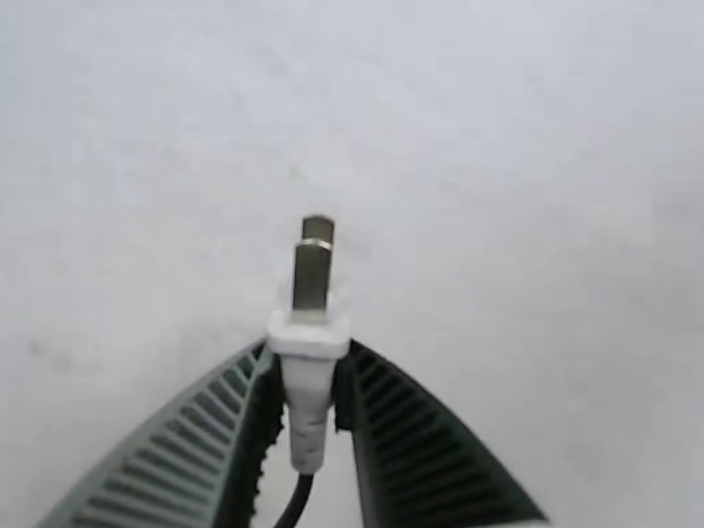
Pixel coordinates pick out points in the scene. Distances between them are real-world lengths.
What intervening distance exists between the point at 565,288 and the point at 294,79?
113 millimetres

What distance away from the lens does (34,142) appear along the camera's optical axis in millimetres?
219

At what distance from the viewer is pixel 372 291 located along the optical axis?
20.5cm

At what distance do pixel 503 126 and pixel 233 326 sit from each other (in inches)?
4.46

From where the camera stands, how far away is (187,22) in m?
0.207

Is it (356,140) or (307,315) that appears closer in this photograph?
(307,315)

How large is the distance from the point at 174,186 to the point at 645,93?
157 mm

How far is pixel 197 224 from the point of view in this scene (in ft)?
0.696

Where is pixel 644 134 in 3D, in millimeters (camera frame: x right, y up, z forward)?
(90, 40, 190)

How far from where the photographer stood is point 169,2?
0.208 metres

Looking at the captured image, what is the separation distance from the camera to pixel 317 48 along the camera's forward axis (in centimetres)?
20.2

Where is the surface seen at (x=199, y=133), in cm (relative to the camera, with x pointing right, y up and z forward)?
(-5.4, 4.6, 21.0)

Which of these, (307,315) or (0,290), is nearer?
(307,315)

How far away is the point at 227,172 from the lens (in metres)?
0.209

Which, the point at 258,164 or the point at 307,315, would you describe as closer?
the point at 307,315

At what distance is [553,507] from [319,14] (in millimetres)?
178

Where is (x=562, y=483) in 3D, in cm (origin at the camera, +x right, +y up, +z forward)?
(6.8, -7.1, 20.0)

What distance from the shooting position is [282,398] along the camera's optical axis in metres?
0.121

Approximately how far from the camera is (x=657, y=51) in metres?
0.188

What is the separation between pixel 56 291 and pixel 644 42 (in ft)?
0.710

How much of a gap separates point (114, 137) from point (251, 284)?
0.239 feet
